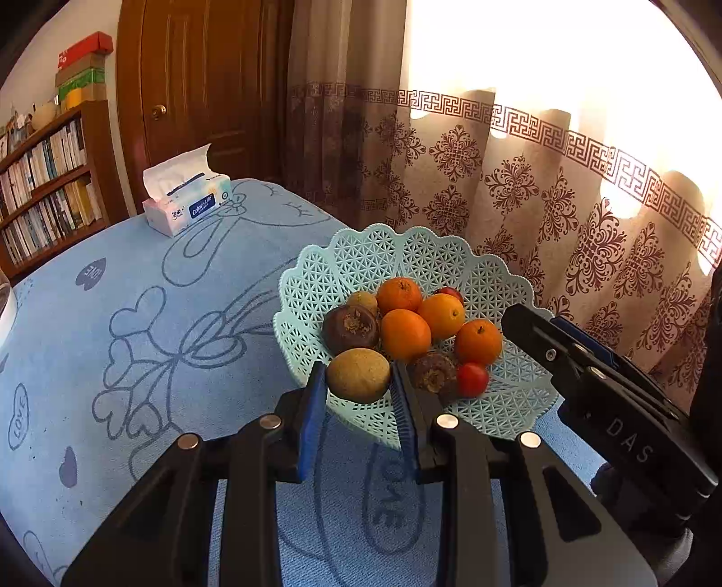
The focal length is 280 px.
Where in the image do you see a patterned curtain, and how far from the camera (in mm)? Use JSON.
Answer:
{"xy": [563, 203], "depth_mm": 348}

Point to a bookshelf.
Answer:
(49, 180)

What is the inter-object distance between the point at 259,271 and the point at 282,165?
1.147m

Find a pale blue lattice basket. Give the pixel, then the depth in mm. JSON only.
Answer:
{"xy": [361, 262], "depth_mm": 259}

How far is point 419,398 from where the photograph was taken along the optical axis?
0.091 m

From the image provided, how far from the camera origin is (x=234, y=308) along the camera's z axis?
0.793 feet

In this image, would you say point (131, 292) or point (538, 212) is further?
point (538, 212)

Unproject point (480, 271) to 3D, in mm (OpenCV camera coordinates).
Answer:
(121, -26, 255)

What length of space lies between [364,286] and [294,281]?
7.9cm

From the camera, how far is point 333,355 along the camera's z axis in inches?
7.86

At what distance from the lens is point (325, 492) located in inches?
5.40

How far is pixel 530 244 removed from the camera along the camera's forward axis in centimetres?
48.8

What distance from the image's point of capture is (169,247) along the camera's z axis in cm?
30.3

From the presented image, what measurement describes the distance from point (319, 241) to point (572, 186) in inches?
16.00

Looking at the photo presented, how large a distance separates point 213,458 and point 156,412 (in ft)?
0.492

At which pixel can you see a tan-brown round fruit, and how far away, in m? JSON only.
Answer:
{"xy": [358, 375], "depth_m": 0.110}

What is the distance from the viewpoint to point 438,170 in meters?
0.613

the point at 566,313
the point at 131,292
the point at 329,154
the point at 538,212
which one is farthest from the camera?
the point at 329,154

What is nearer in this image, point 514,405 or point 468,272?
point 514,405

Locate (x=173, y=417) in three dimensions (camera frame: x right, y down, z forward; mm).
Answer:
(-136, 88, 157)

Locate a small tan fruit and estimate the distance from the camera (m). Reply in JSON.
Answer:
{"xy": [362, 300], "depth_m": 0.224}

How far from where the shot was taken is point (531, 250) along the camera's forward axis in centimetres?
46.5

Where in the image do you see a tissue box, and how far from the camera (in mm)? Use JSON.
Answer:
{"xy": [189, 198], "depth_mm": 328}
